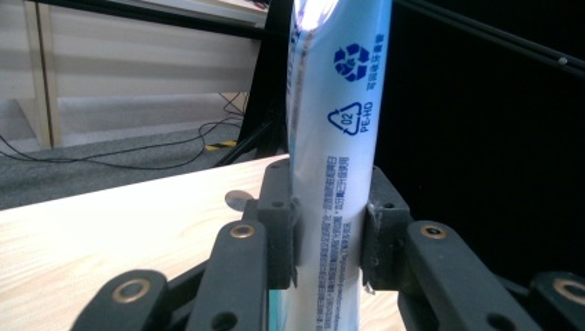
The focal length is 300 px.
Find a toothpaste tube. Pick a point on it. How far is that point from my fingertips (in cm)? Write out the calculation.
Where the fingertips would meet: at (319, 182), depth: about 11.2 cm
Toothpaste tube: at (340, 28), depth: about 6.6 cm
Forward = object depth - fingertip depth = 6.6 - 11.2 = -4.6 cm
Right of the fingertips: about 0.0 cm
Down from the fingertips: about -3.7 cm
Total distance = sqrt(forward^2 + right^2 + down^2) = sqrt((-4.6)^2 + 0.0^2 + (-3.7)^2) = 5.9 cm
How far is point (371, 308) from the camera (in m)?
0.393
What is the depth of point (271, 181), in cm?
9.1
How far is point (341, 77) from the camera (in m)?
0.070
